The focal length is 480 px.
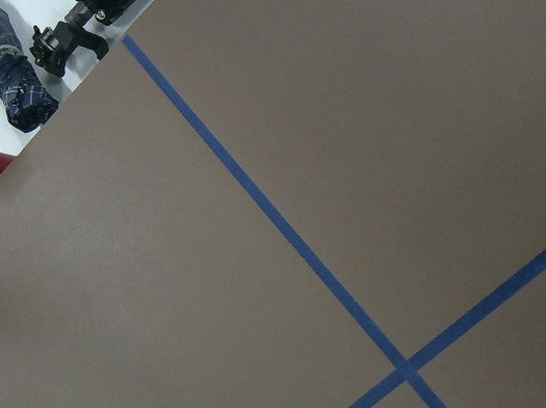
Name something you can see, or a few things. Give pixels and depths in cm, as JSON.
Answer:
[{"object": "folded umbrella", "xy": [9, 64], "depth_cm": 59.7}]

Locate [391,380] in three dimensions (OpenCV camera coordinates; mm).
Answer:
(89, 134, 370)

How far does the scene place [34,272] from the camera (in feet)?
1.600

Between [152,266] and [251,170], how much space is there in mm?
129

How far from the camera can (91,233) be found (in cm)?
47.0

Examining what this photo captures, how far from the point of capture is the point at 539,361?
13.46 inches

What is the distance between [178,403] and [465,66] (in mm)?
367

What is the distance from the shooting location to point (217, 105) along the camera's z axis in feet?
1.442

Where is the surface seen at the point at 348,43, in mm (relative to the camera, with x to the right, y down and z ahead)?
(63, -135, 406)

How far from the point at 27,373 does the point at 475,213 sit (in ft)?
1.460

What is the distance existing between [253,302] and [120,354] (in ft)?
0.469

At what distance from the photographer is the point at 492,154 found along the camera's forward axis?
36.4 cm

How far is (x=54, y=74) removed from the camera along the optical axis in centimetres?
58.5

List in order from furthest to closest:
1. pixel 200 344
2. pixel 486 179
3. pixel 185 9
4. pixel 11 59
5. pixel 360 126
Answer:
pixel 11 59 → pixel 185 9 → pixel 200 344 → pixel 360 126 → pixel 486 179

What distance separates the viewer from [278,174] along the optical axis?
0.415 metres

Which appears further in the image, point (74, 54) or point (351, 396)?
point (74, 54)

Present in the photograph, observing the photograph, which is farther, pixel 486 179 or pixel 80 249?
pixel 80 249

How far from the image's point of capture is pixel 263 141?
42.2 centimetres
